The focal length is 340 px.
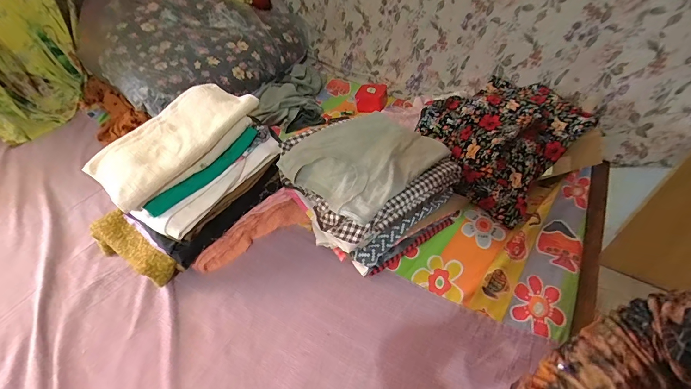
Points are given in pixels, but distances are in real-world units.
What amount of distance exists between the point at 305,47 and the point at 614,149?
1225mm

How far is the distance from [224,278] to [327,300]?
234 mm

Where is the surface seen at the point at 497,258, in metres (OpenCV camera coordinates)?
(0.343, 0.143, 0.761)

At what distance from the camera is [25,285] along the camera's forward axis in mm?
739

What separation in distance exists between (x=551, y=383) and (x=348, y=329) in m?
0.390

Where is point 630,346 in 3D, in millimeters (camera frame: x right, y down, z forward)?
(266, 142, 315)

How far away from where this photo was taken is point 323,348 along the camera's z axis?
24.52 inches

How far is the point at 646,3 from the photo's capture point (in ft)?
3.063

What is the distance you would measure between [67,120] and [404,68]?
128.9 cm

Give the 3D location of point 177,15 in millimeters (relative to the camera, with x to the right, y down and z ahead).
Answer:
(-630, -671, 1266)

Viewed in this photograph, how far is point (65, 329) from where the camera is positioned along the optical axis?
64.9cm

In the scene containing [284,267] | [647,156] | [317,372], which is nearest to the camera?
[317,372]

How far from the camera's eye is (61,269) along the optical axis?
0.752 m

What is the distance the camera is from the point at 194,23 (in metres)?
1.271

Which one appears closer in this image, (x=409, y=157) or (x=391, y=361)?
(x=391, y=361)

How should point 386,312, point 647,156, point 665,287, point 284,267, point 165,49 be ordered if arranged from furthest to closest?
point 665,287 > point 165,49 > point 647,156 > point 284,267 > point 386,312

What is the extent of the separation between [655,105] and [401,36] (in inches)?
32.96

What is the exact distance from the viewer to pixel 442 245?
0.779 m

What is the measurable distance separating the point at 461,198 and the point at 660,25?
768 millimetres

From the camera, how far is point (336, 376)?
23.19 inches

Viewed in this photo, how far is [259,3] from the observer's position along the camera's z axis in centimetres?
145.2

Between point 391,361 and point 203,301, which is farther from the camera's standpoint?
point 203,301

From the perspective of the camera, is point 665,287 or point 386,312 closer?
point 386,312
